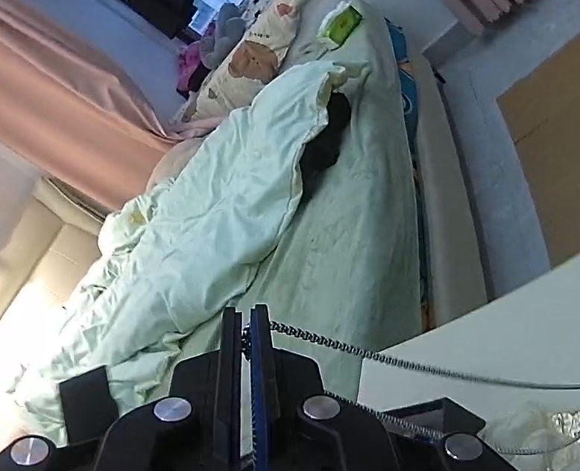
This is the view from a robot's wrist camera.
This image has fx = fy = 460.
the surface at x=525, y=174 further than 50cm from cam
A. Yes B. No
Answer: A. Yes
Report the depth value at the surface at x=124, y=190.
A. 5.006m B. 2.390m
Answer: B. 2.390m
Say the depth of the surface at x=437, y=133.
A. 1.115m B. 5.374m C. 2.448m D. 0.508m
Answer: A. 1.115m
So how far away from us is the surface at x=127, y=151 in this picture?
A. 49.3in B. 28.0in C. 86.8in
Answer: C. 86.8in
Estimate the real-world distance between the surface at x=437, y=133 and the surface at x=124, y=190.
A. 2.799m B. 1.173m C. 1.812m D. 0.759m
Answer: C. 1.812m
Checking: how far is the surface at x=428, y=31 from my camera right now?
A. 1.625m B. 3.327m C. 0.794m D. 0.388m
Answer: A. 1.625m
